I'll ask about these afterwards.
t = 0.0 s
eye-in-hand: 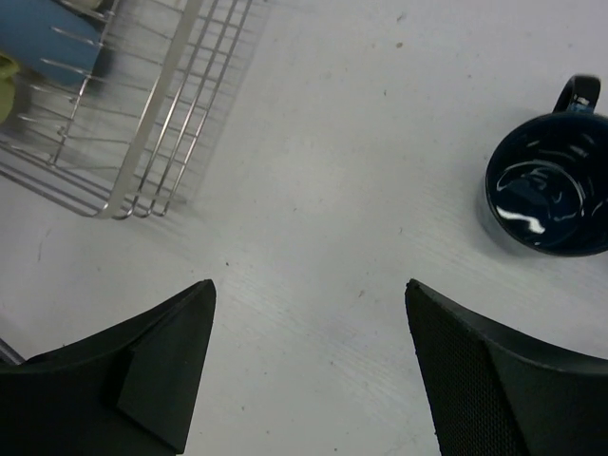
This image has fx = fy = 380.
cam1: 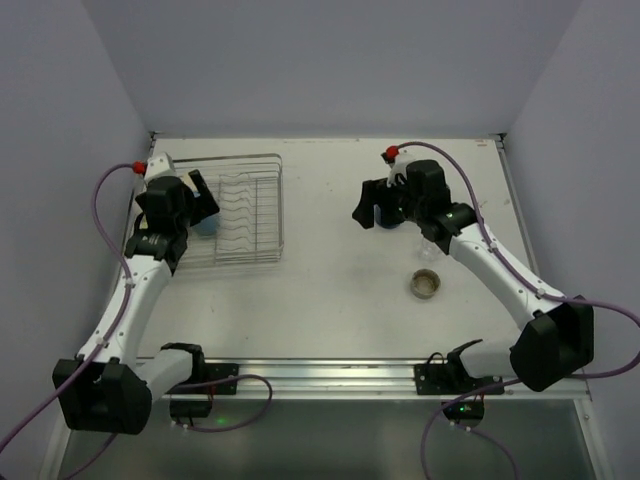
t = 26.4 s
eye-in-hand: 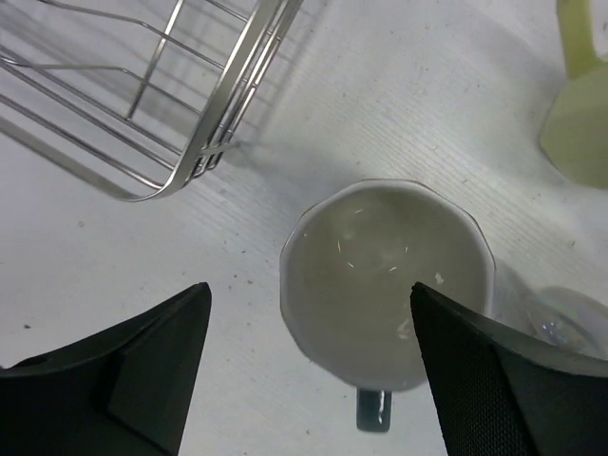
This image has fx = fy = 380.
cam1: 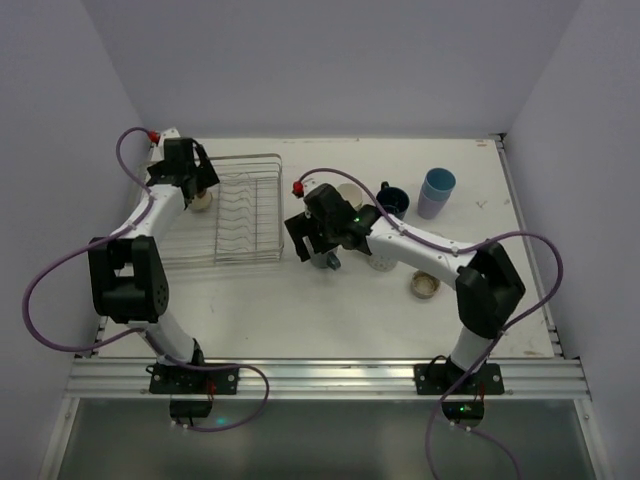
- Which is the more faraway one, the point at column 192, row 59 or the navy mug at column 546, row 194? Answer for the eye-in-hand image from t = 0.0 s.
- I'd go with the point at column 192, row 59.
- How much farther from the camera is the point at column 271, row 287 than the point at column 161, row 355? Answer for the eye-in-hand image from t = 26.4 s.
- I'd say 6.6in.
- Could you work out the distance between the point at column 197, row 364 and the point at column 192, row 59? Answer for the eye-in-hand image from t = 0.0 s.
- Approximately 14.4in.
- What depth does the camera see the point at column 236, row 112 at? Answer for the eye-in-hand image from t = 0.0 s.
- That's 15.4in.
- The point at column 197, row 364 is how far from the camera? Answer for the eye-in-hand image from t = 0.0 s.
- 4.9in from the camera.
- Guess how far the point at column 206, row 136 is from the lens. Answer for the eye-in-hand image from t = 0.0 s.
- It's 15.7in away.
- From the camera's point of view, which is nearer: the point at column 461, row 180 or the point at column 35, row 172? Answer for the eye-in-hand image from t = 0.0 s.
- The nearer one is the point at column 461, row 180.
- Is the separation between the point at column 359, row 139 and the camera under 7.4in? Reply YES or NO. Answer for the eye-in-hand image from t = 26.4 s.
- NO.
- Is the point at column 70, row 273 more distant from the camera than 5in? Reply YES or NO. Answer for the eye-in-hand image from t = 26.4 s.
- YES.
